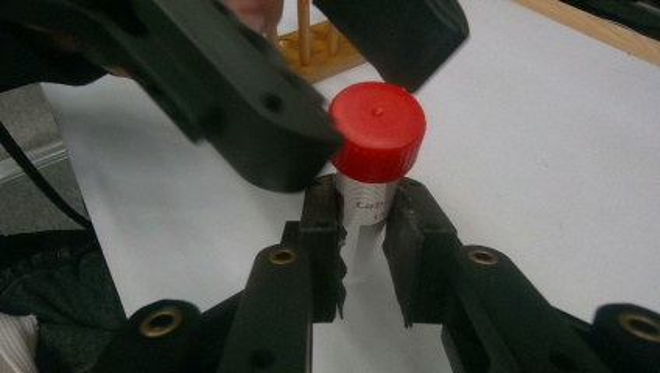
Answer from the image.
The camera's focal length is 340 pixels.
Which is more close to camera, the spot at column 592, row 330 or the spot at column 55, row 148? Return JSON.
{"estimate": "spot at column 592, row 330"}
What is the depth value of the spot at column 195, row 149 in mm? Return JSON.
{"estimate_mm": 266}
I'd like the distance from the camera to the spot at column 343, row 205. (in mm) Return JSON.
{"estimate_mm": 88}
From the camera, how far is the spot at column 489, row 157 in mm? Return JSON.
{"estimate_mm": 265}
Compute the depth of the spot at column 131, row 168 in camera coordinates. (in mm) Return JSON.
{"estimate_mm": 253}
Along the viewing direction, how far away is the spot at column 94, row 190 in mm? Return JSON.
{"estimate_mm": 241}
